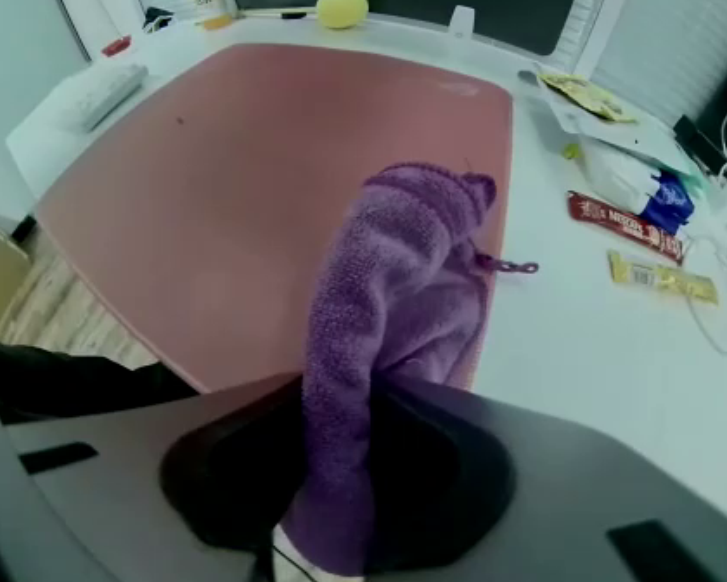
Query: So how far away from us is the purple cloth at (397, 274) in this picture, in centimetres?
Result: 10.2 cm
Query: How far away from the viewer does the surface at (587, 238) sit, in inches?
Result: 6.6 in
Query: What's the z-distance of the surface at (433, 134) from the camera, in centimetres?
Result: 20.0 cm
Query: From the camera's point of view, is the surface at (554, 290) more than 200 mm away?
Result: No
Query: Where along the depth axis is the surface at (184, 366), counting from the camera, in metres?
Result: 0.125 m
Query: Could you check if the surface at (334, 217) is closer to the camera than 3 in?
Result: No
